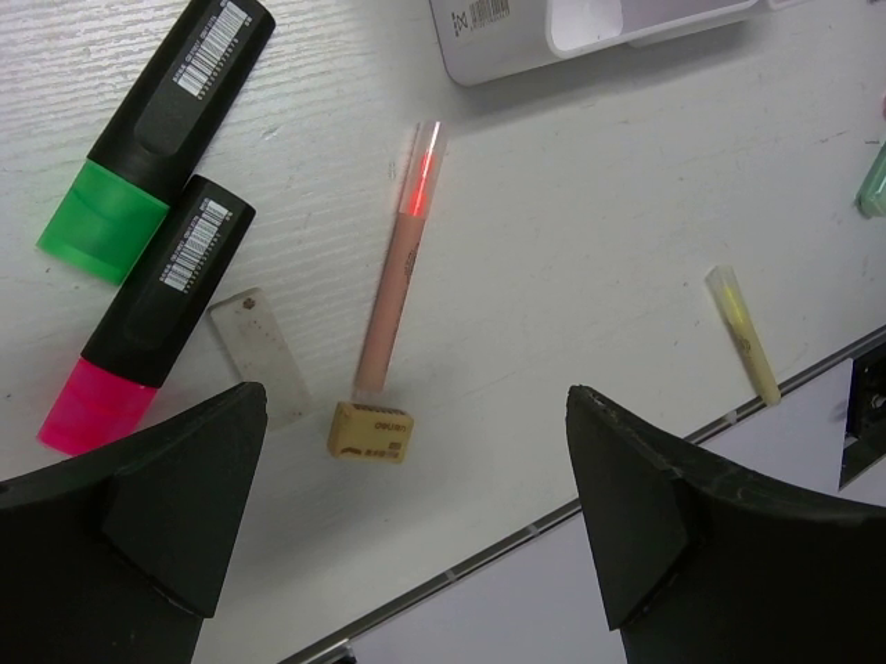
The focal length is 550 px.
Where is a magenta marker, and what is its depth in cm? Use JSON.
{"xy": [130, 353], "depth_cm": 18.1}
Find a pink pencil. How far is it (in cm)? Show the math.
Pixel: (429, 151)
Edge pixels: (368, 391), (436, 122)
Apparent size = sqrt((436 - 368)^2 + (391 - 122)^2) = 277 px
Actual size: about 11.5 cm
Depth = focal length * actual size / apparent size = 550 * 11.5 / 277 = 22.8 cm
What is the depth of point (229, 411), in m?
0.125
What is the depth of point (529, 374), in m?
0.277
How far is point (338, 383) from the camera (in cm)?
23.3
